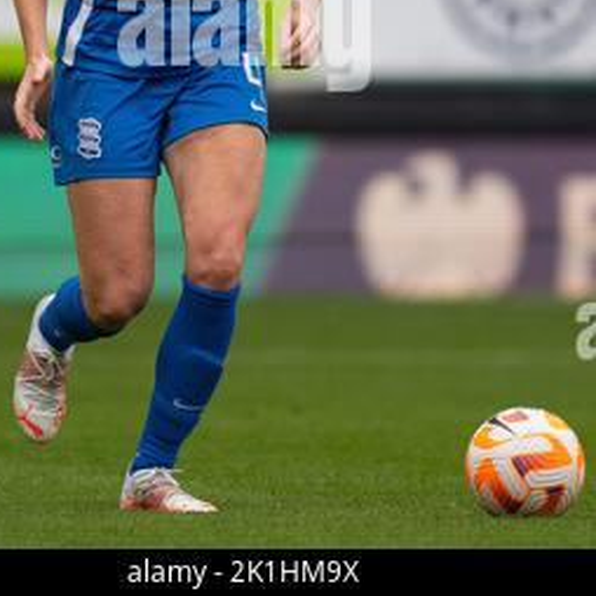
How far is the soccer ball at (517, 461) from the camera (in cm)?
639.1
